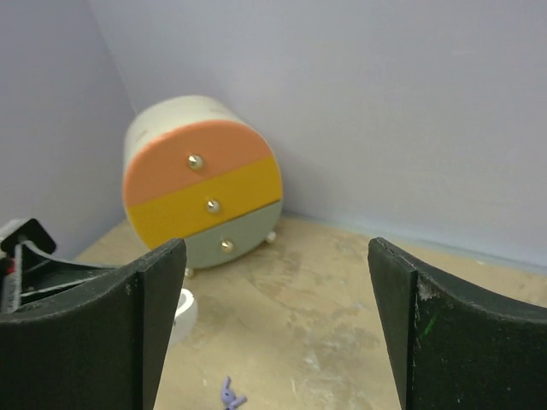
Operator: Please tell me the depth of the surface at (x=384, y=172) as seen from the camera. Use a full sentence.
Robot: Along the camera's viewing axis, the surface at (x=384, y=172) is 20.9 inches out.
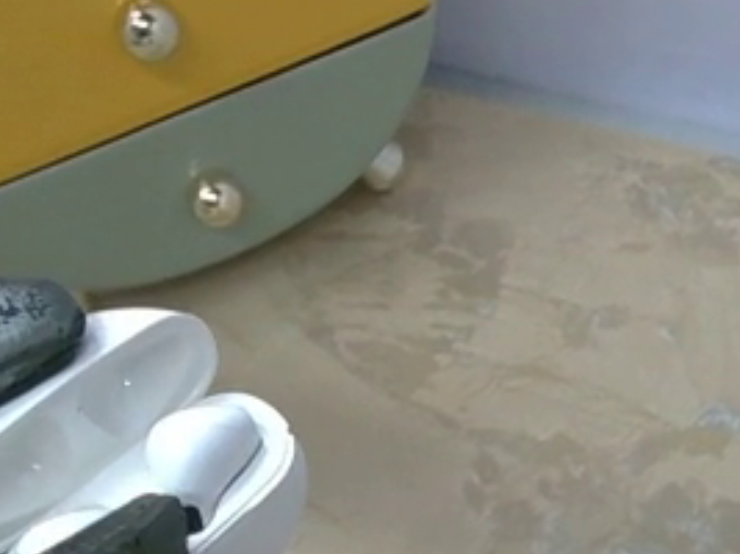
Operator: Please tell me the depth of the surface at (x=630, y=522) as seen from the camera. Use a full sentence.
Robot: Along the camera's viewing axis, the surface at (x=630, y=522) is 15.0 inches out.
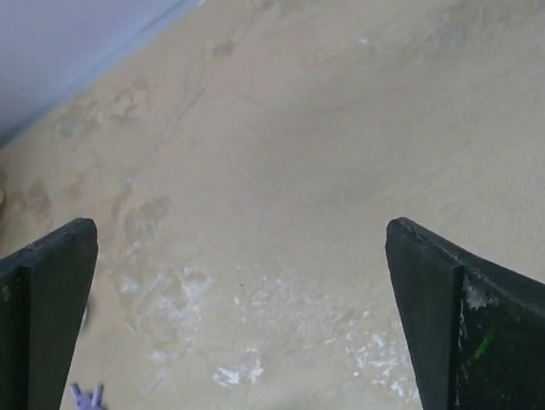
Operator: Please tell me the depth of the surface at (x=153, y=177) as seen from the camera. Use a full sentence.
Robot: Along the camera's viewing axis, the surface at (x=153, y=177) is 18.2 inches out.
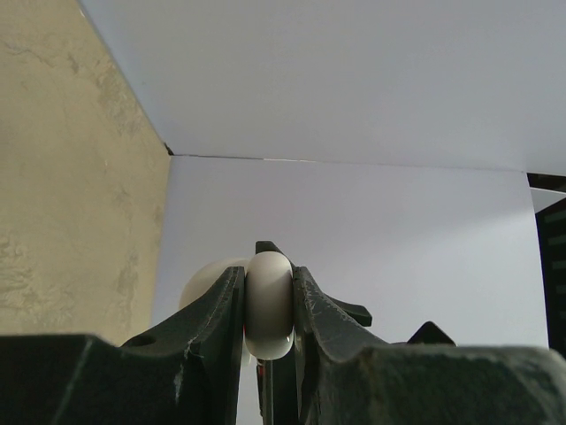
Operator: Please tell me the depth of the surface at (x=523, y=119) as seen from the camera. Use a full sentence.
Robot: Along the camera's viewing axis, the surface at (x=523, y=119) is 26.5 inches out.
